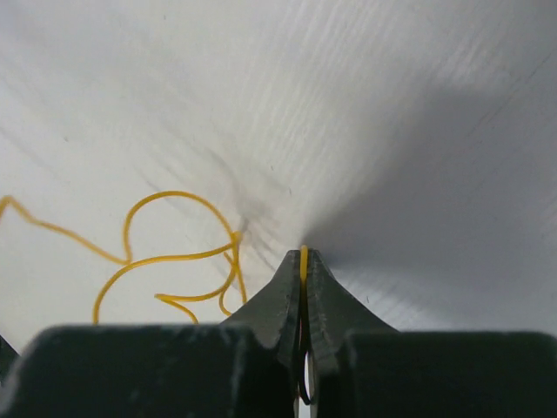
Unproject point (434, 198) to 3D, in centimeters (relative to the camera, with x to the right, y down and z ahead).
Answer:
(5.1, -0.4, 11.9)

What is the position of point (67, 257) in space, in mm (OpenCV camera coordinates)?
(-143, 33, 267)

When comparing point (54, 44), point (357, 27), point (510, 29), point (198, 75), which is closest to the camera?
point (510, 29)

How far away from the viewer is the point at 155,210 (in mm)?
197

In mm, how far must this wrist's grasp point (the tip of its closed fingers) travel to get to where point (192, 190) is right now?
63

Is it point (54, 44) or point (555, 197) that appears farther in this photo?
point (54, 44)

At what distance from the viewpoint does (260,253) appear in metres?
0.169

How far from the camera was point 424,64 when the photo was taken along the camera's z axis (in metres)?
0.106

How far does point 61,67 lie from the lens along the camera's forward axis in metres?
0.194

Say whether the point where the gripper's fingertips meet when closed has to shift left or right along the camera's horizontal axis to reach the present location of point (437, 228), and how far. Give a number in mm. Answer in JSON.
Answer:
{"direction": "right", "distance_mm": 43}

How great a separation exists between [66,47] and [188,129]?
3.09 inches

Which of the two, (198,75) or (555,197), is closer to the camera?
(555,197)

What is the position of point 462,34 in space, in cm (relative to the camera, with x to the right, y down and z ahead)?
(5.0, -4.8, 9.9)

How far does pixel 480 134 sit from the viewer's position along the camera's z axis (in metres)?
0.105

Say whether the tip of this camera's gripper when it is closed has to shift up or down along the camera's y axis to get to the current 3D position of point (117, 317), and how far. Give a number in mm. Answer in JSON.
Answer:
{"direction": "down", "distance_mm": 54}

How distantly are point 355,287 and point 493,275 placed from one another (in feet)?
0.169

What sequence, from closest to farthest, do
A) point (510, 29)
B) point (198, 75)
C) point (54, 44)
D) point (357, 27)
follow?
point (510, 29)
point (357, 27)
point (198, 75)
point (54, 44)

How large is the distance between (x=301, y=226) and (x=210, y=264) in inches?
2.42

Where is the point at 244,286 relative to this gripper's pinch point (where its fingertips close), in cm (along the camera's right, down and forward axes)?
(-2.6, 1.8, 3.4)

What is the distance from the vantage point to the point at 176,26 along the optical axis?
0.148 m

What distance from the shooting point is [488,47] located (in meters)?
0.096

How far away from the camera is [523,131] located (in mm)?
99

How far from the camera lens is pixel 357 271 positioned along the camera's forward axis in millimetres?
145

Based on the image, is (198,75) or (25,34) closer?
(198,75)

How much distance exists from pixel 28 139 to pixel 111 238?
7.8cm

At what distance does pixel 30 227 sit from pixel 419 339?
311 millimetres

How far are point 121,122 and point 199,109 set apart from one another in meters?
0.051
